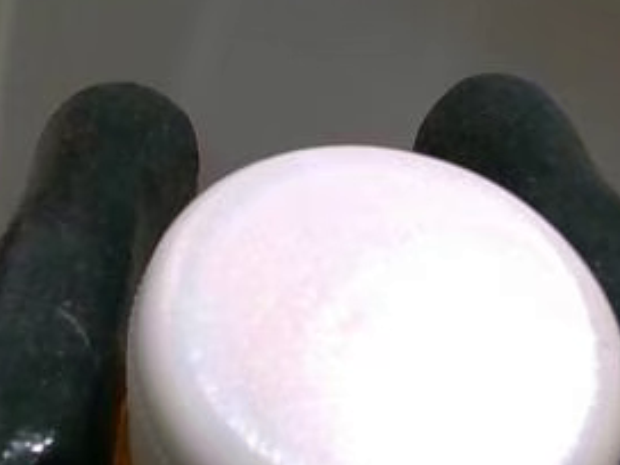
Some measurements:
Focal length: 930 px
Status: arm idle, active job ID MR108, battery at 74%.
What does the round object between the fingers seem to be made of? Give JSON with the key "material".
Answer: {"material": "plastic"}
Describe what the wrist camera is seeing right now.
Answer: A round, smooth object with a bright glare on its top sits between two gripper fingers and fills much of the lower part of the view. The background behind it is a plain, blurry surface with little detail.
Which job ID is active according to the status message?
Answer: MR108
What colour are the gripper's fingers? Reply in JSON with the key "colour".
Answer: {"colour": "black"}
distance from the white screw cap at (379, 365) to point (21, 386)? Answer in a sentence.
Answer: Going straight from the white screw cap at (379, 365) to point (21, 386) covers 2.2 centimetres.
